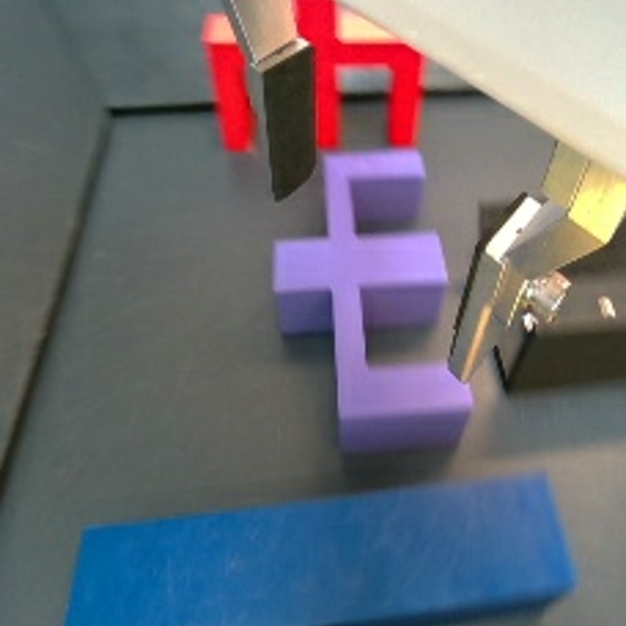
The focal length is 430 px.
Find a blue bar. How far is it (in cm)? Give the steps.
Pixel: (308, 572)
Edge pixels: (69, 604), (564, 541)
Span in the image = √((564 - 69)² + (604 - 541)²) = 499 px
Real span ≈ 19.8 cm
Depth = focal length × real span / span in the image = 430 × 19.8 / 499 = 17.1 cm
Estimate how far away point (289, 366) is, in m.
0.258
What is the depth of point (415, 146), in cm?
35.4
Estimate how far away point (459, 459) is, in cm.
23.1
